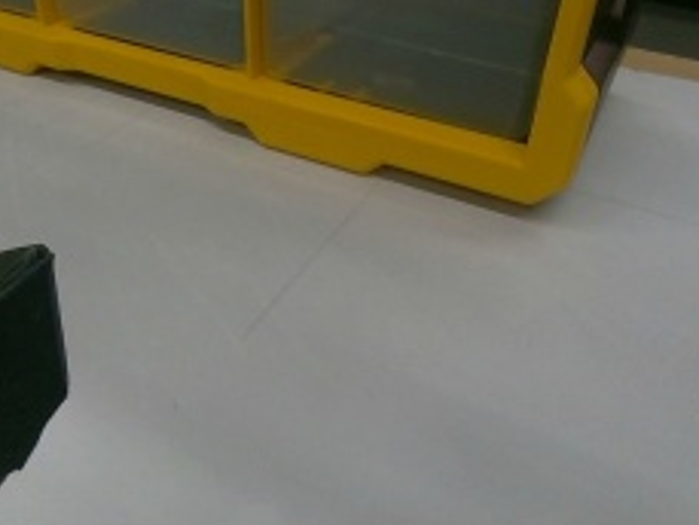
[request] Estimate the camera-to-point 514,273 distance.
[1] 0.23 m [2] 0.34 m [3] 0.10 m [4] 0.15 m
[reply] 1
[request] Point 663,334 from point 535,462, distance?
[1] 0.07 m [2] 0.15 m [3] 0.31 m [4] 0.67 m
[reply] 1
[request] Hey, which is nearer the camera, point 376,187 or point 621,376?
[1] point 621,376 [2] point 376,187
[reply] 1
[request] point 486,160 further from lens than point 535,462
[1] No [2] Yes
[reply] 2
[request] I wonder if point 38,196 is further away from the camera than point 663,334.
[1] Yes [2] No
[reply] 1
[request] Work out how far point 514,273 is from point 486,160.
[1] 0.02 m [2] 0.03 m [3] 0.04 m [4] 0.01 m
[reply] 3
